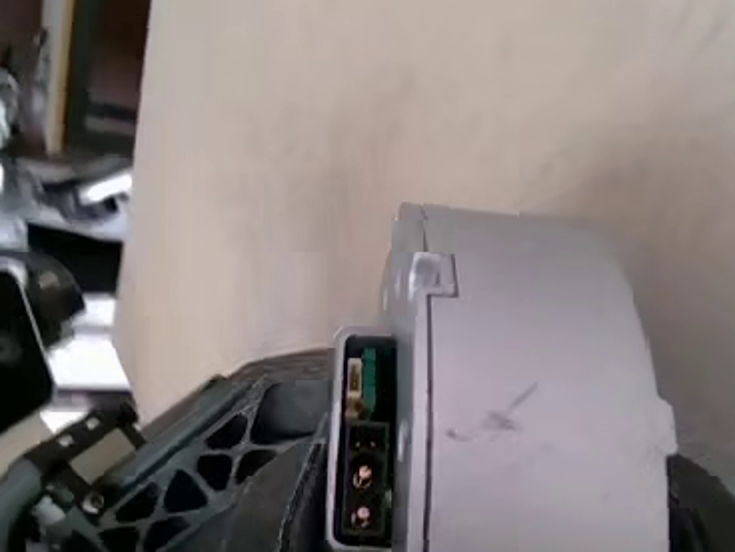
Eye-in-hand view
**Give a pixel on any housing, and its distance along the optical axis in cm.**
<520, 467>, 7.2 cm

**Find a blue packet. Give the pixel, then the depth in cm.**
blue packet not visible

